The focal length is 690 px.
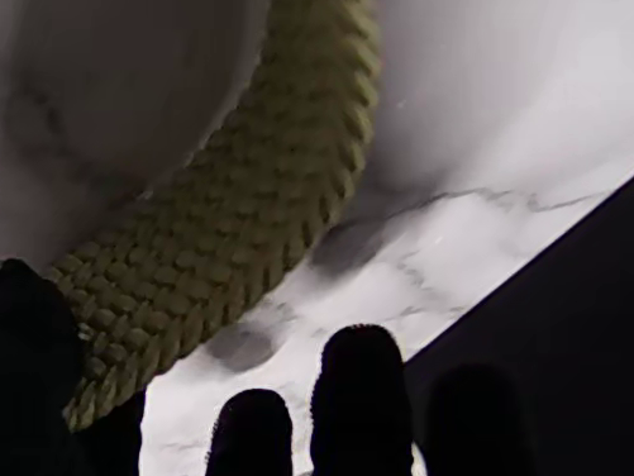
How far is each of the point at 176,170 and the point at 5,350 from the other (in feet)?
0.16

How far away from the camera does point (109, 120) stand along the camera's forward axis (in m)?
0.11

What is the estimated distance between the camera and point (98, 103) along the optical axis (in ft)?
0.34

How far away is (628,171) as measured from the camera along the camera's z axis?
18.0 centimetres

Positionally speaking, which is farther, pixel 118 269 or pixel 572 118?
pixel 572 118

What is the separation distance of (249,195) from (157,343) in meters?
0.03

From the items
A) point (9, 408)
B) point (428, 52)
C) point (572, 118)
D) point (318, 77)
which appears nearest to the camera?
point (9, 408)

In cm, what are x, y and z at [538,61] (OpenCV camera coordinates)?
(3.9, -3.2, 14.0)

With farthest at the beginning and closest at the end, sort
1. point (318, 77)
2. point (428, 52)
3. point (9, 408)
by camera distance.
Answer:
point (428, 52), point (318, 77), point (9, 408)

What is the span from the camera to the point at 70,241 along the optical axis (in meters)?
0.12

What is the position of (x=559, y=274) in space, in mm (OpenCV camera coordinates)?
(59, 10, 186)

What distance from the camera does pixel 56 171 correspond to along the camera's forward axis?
109mm

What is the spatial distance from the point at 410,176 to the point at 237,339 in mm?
55

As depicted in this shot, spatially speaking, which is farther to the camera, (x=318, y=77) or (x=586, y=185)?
(x=586, y=185)

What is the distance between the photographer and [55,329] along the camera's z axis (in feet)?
0.28

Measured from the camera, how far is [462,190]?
0.16m

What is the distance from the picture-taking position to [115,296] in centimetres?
10.8

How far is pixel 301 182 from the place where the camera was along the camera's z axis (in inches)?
4.08

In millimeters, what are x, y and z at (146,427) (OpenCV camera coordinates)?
(-46, 51, 176)

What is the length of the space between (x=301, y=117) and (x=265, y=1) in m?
0.02

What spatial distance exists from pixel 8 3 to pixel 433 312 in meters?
0.14

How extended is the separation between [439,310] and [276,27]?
108 millimetres

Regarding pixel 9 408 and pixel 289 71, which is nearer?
pixel 9 408
